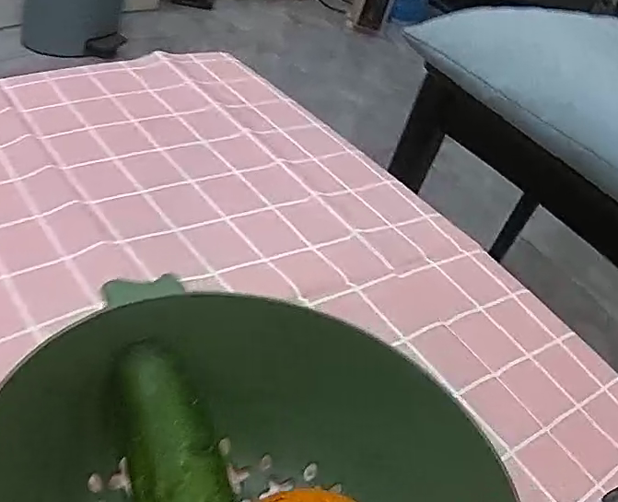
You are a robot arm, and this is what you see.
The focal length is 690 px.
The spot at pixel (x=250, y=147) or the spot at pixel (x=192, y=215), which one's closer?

spot at pixel (x=192, y=215)

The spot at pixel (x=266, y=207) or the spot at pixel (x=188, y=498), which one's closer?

spot at pixel (x=188, y=498)

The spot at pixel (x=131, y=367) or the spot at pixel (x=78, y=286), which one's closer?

spot at pixel (x=131, y=367)

